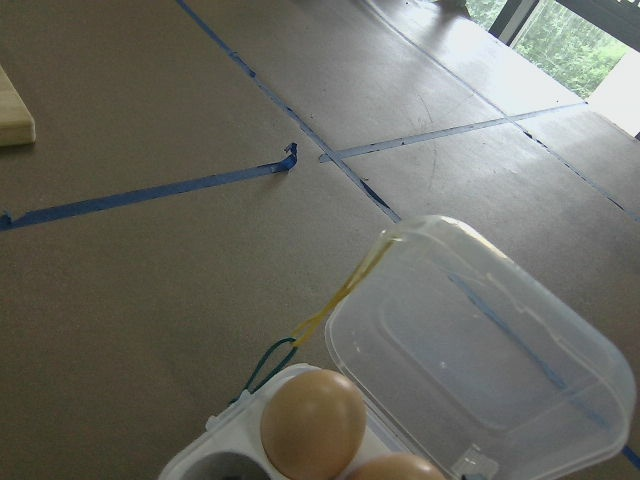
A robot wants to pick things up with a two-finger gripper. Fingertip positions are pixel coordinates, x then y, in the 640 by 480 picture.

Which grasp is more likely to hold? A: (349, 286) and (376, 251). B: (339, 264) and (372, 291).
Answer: B

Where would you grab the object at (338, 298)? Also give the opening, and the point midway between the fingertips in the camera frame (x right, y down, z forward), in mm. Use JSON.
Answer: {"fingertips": [[345, 254], [381, 283]], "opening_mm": 33, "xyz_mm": [31, 19, 337]}

